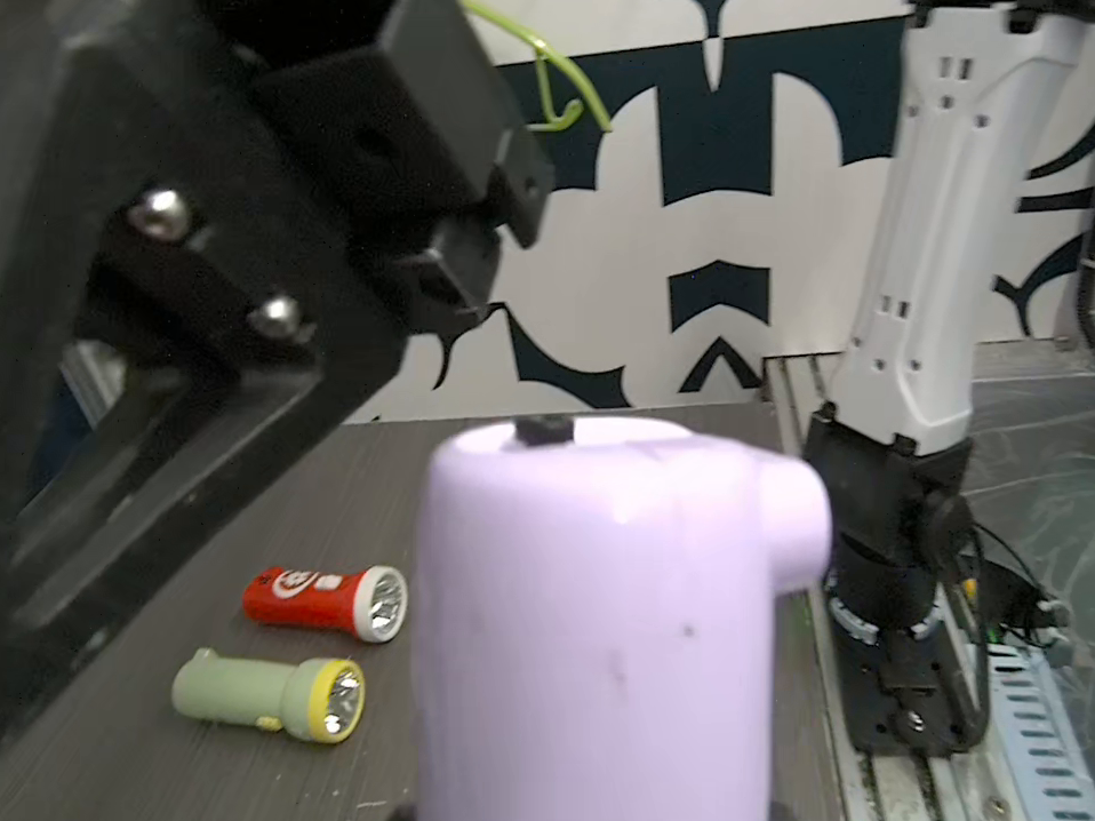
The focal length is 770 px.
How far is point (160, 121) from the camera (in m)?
0.098
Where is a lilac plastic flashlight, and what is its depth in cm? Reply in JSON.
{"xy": [612, 545], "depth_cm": 6.2}
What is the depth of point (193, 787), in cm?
47.7
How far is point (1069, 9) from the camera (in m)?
0.318
